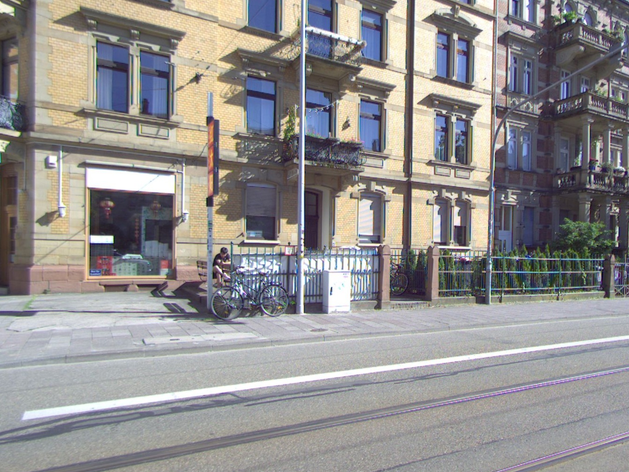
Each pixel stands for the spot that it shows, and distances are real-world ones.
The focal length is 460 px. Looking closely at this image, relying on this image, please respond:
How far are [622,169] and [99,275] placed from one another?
2464 centimetres

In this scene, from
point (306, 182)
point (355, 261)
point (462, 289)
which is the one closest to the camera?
point (355, 261)

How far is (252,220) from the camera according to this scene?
20294mm

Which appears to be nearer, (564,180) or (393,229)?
(393,229)

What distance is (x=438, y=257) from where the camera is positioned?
524 inches

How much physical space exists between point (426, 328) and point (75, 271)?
34.8 ft

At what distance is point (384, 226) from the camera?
19.3 m

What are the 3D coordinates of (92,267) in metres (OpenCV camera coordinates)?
(-6.65, 0.91, 14.77)

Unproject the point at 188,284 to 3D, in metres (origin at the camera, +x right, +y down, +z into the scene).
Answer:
(-3.91, 1.47, 14.99)

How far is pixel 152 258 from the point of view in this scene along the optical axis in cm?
1585

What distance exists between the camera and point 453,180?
809 inches

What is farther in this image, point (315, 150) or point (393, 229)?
point (393, 229)

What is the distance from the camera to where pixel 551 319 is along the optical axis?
34.2ft

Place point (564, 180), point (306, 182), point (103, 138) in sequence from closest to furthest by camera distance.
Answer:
point (103, 138), point (306, 182), point (564, 180)

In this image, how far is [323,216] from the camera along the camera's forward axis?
62.0 feet

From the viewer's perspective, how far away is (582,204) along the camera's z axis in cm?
2182

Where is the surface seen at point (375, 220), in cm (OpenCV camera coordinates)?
(260, -63, 1937)

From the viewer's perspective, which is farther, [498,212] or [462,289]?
[498,212]

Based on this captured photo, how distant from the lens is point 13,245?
1447 centimetres

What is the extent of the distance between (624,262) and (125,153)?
18.1 meters

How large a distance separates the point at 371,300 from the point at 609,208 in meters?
21.7

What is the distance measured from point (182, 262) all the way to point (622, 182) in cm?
2227

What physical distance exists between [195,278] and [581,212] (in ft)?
60.2
